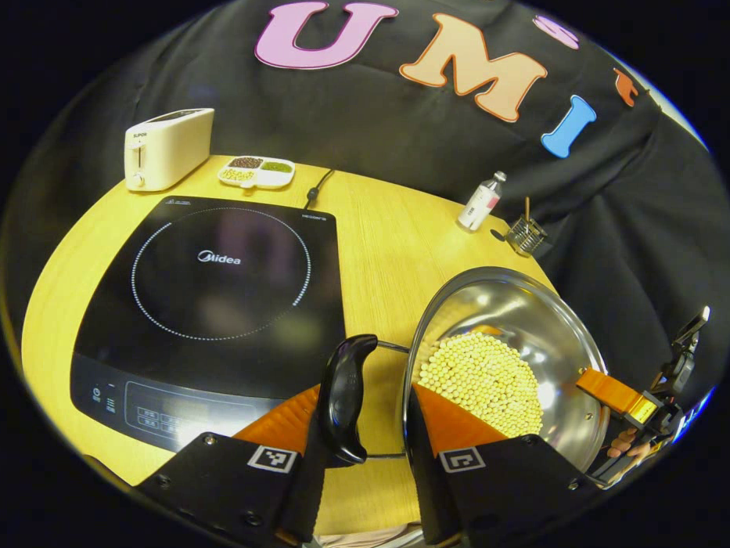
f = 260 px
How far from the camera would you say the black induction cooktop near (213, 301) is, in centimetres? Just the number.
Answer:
20.0
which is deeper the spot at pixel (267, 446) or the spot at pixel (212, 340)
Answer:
spot at pixel (212, 340)
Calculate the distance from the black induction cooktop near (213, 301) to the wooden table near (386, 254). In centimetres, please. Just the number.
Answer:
28.1
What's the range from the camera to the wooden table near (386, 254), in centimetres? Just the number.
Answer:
41.0
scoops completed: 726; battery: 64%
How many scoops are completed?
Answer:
726 scoops have been completed.
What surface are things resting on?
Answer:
They are resting on a light wooden table.
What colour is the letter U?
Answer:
The letter U is pinkish purple.
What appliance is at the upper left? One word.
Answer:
Toaster
